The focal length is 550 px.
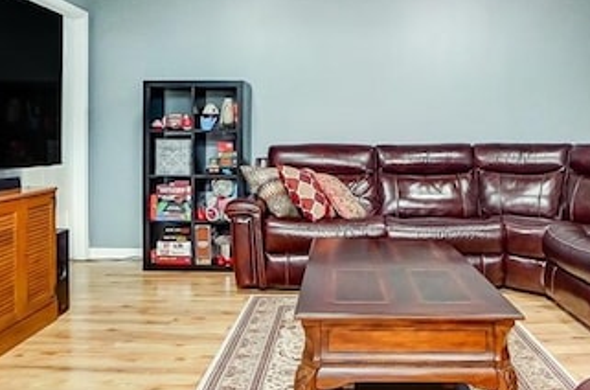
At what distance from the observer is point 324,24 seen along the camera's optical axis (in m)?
4.56

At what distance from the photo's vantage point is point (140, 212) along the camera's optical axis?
481 cm

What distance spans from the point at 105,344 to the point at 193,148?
189 centimetres

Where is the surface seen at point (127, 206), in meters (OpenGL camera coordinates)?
(-1.41, -0.08, -4.83)

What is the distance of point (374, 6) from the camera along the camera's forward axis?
4.51m

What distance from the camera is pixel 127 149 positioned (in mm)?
4782

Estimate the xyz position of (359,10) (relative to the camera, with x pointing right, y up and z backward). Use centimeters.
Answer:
(56, 159, -452)

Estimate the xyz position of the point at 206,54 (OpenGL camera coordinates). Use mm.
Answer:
(-747, 1220, -4658)

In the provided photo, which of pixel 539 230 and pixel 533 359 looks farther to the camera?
pixel 539 230

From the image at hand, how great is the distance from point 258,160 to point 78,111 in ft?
5.13

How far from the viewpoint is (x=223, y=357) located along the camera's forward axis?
2.69 meters

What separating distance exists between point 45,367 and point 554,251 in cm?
283

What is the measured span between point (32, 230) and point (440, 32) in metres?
3.40

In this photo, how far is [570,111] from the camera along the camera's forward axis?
4.53 meters

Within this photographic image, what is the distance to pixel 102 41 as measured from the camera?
4736 mm

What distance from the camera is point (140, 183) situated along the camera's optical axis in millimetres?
4801

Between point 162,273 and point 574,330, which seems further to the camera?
point 162,273

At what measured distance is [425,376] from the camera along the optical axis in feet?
5.61

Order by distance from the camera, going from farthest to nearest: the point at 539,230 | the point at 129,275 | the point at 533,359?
the point at 129,275
the point at 539,230
the point at 533,359

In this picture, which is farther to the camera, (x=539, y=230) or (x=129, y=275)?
(x=129, y=275)

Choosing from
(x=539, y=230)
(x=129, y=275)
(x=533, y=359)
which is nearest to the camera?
(x=533, y=359)

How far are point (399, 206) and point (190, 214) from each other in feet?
5.44

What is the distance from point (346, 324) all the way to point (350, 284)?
36 cm
